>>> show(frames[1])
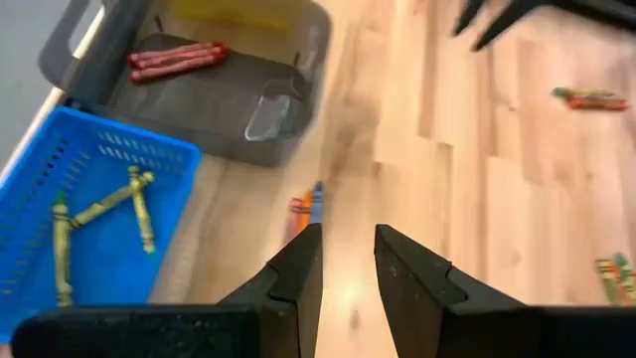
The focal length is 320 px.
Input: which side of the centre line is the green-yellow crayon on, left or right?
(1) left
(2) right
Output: 1
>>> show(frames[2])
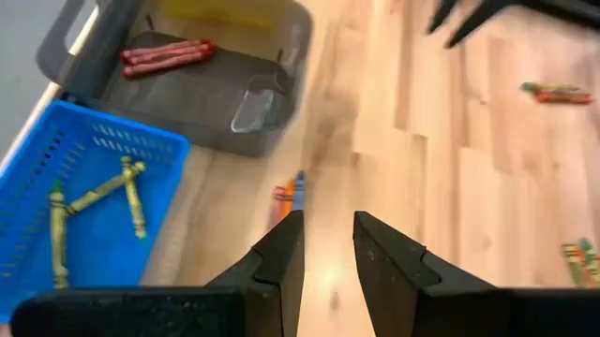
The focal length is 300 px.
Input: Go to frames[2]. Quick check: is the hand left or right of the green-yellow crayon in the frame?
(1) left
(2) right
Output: 2
